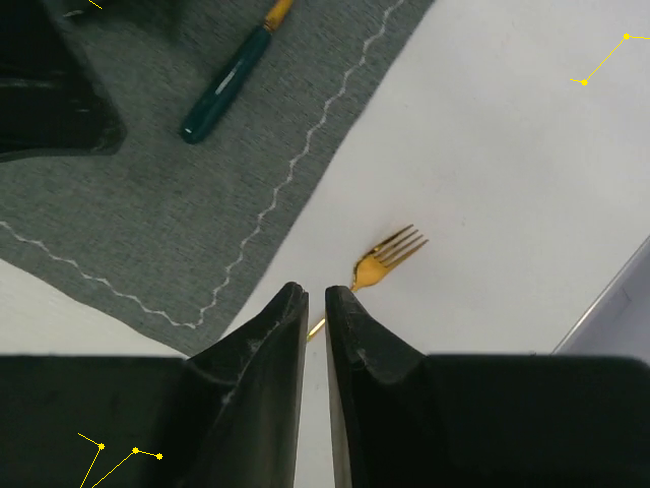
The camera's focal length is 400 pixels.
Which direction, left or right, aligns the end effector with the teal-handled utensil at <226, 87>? left
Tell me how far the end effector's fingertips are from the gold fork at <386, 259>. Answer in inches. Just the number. 6.3
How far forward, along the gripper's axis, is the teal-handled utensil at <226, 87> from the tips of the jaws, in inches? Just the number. 6.0
